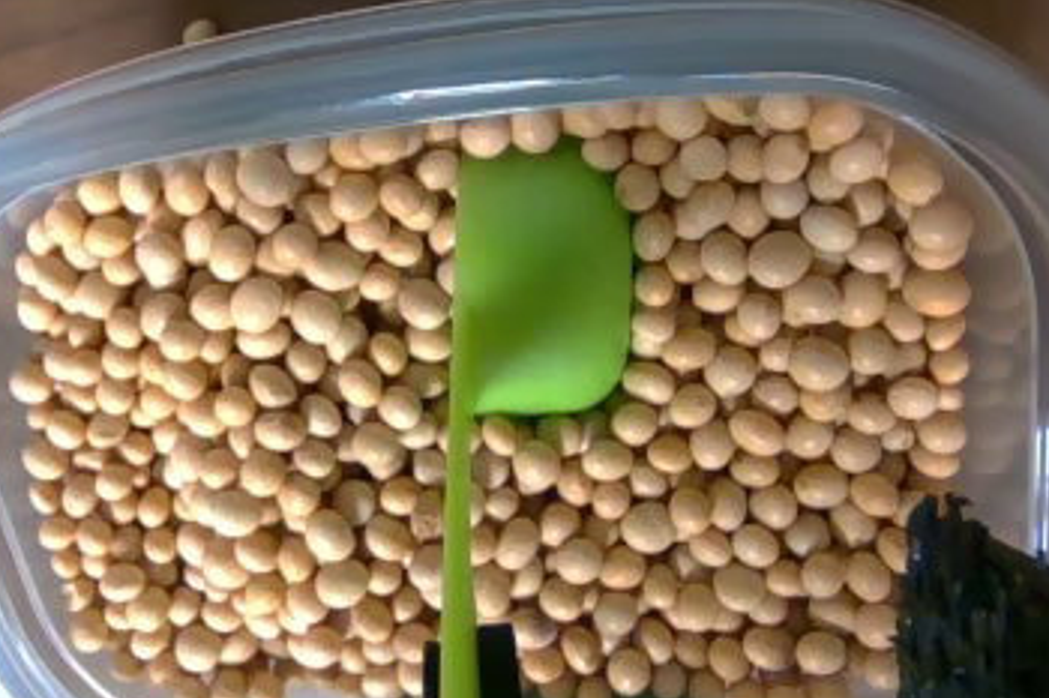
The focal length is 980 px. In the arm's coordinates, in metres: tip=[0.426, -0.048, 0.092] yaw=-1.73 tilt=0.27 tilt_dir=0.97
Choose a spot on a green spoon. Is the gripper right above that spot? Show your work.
Green spoon: at (540, 340)
Spot straight below the gripper: (467, 424)
Error right in the picture ≈ 0.011 m
Error up in the picture ≈ 0.015 m
Picture right, in the arm's axes = (cos(yaw), sin(yaw)) = (cos(-1.73), sin(-1.73)) = (-0.159, -0.987)
Picture up, in the arm's axes = (-sin(yaw), cos(yaw)) = (0.987, -0.159)
Move = error right · picture right + error up · picture up = 0.011 · (-0.159, -0.987) + 0.015 · (0.987, -0.159) = (0.013, -0.013) m
Goal = tip + move = (0.426, -0.048) + (0.013, -0.013) = (0.439, -0.061) m
Distance to move = √(0.013² + (-0.013)²) = 0.018 m
Lined up (within 0.02 m)? 0.018 < 0.02, so yes
